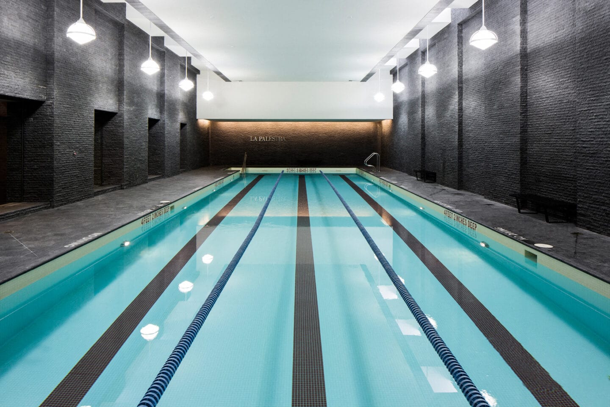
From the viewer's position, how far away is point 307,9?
698 centimetres

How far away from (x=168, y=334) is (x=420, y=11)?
6.57 metres

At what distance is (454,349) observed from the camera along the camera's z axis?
276 centimetres

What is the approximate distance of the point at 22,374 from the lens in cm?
242

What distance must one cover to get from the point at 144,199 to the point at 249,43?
413cm

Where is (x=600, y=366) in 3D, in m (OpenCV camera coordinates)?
(1.78, 0.98, 2.56)

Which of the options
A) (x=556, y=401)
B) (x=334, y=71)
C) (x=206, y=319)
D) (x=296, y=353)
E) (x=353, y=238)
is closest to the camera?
(x=556, y=401)

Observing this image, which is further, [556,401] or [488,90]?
[488,90]

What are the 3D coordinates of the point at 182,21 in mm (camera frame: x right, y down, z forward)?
(-2219, -3296, 7715)

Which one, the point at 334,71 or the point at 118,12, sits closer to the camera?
the point at 118,12

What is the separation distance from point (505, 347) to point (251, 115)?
14177 millimetres

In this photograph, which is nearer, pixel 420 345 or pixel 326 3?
pixel 420 345

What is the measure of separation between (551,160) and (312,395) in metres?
5.68

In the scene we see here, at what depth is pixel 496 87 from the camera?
7.70 m

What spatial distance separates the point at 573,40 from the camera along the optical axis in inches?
220

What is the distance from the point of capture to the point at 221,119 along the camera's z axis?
16.0 metres

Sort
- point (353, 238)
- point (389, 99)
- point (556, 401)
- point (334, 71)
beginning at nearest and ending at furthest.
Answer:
point (556, 401)
point (353, 238)
point (334, 71)
point (389, 99)

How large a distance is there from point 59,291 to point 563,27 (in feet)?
22.5

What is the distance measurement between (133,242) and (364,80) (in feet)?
38.9

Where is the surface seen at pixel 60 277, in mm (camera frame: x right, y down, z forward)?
(-2287, 687, 3973)

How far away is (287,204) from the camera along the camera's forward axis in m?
8.70

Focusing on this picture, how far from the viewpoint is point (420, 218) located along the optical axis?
7184 millimetres

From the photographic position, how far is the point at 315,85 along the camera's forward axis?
15.8 m
